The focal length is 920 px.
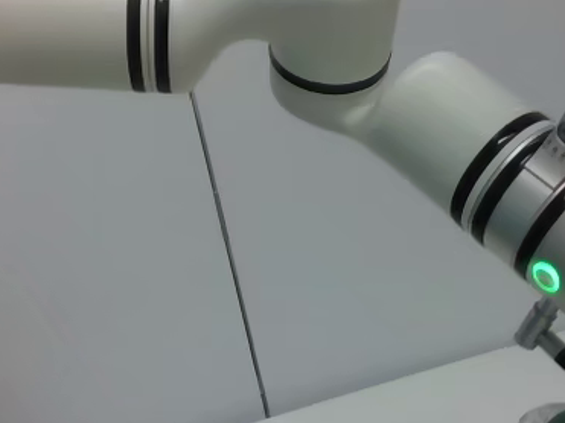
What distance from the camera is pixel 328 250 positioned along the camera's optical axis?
87.0cm

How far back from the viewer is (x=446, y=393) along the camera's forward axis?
0.793 m

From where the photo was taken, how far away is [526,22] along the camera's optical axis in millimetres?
898

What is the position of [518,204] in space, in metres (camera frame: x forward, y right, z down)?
(0.388, 0.100, -0.003)

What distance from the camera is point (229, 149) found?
33.45 inches

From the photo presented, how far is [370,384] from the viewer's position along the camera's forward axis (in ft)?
2.886

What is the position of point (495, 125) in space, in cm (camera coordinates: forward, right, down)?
(40.1, 9.3, -3.8)

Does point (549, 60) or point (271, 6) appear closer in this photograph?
point (271, 6)

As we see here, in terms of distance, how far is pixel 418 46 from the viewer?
878 millimetres

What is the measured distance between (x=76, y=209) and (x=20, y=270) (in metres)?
0.071

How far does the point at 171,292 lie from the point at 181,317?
0.025 m

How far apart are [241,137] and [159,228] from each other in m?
0.112

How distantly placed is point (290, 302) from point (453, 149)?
0.479m

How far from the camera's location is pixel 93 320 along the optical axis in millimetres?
830

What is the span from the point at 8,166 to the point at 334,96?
1.543 ft

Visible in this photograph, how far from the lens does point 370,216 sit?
87.7 centimetres

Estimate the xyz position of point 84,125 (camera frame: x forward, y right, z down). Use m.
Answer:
(0.824, -0.174, -0.076)

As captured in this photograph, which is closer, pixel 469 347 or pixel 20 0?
pixel 20 0

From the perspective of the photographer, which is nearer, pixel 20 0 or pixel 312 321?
pixel 20 0

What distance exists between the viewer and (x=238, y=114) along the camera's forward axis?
2.790ft

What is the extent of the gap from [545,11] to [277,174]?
12.25 inches
